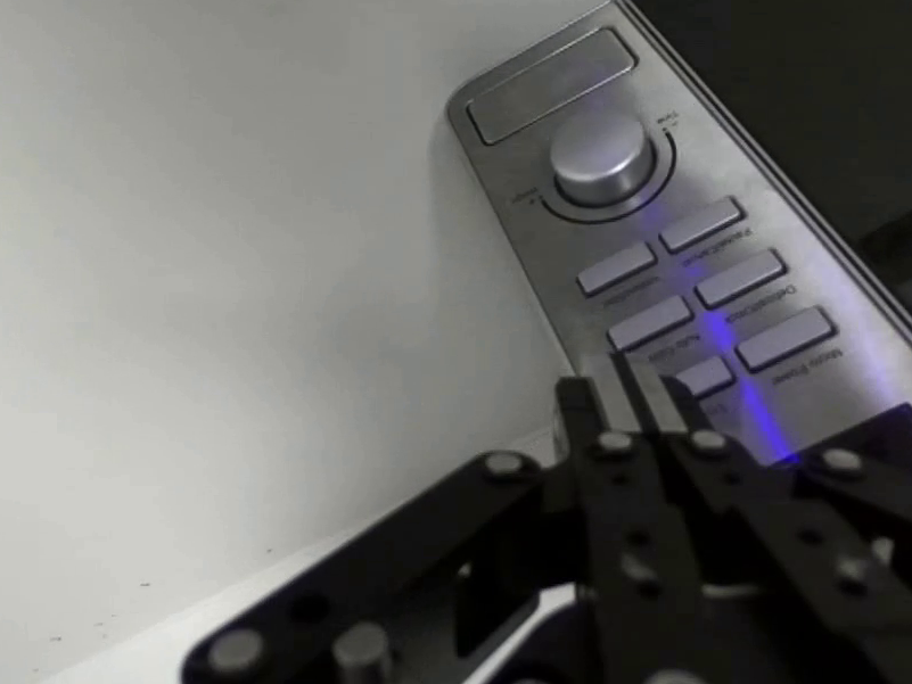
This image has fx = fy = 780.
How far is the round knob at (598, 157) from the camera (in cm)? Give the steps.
True size ≈ 3.0 cm
Opposite edges: (554, 171), (650, 143)
Apparent size = sqrt((650 - 554)^2 + (171 - 143)^2) = 100 px
Depth = focal length * true size / apparent size = 780 * 3.0 / 100 = 23.4 cm
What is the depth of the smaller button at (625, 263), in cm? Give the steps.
True size ≈ 2.3 cm
Opposite edges: (580, 286), (650, 251)
Apparent size = sqrt((650 - 580)^2 + (286 - 251)^2) = 78 px
Depth = focal length * true size / apparent size = 780 * 2.3 / 78 = 23.0 cm
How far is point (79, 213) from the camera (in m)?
0.30
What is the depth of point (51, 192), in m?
0.29
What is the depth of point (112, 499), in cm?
45.4
